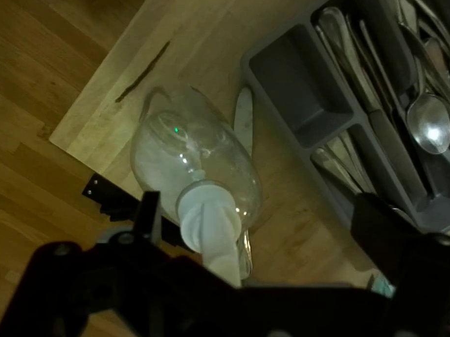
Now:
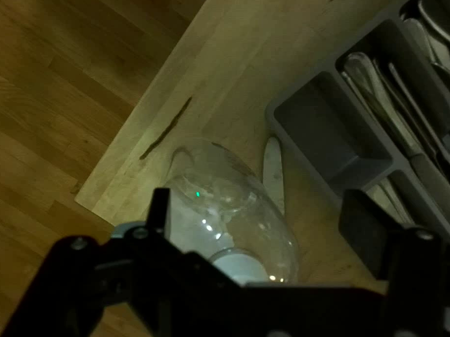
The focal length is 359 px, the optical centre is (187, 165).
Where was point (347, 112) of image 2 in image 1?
[317, 66]
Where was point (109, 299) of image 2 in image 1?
on the gripper
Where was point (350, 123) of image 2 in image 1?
[319, 77]
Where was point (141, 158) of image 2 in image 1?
[116, 101]
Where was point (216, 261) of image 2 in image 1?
[190, 191]
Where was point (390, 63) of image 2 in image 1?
[361, 20]
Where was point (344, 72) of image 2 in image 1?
[318, 26]
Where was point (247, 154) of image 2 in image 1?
[221, 102]
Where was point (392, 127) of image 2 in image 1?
[356, 83]
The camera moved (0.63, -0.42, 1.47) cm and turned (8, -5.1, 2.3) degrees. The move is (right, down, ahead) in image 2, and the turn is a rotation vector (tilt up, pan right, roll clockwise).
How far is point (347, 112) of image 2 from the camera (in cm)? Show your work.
Match in image 1: (317, 66)
Lens distortion: small
Without the rotation = (317, 66) rotated by (-8, 5.1, -2.3) degrees = (347, 110)
Parallax in y = 110 − 112 = -2 px, too small to triangulate
Estimated depth ≈ 33.7 cm
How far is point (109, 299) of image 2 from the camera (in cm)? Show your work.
Match in image 1: it moves with the camera, so can't triangulate
Estimated depth ≈ 11.5 cm
